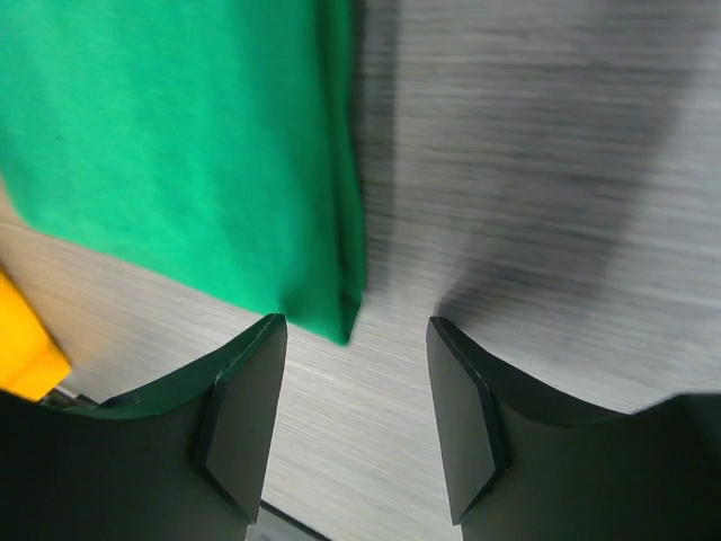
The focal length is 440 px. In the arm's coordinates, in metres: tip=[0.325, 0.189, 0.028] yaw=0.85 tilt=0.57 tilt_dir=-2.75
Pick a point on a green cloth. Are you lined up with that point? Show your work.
Green cloth: at (176, 132)
Where the gripper would land: (366, 308)
Error right in the picture ≈ -0.059 m
Error up in the picture ≈ 0.058 m
Picture right, in the arm's axes = (cos(yaw), sin(yaw)) = (cos(0.85), sin(0.85)) = (0.660, 0.751)
Picture up, in the arm's axes = (-sin(yaw), cos(yaw)) = (-0.751, 0.660)
Move = error right * picture right + error up * picture up = -0.059 * (0.660, 0.751) + 0.058 * (-0.751, 0.660) = (-0.082, -0.006) m
Target = tip + move = (0.325, 0.189) + (-0.082, -0.006) = (0.243, 0.183) m
Distance to move = sqrt((-0.082)^2 + (-0.006)^2) = 0.082 m
Lined up (within 0.02 m)? 0.082 >= 0.02, so no
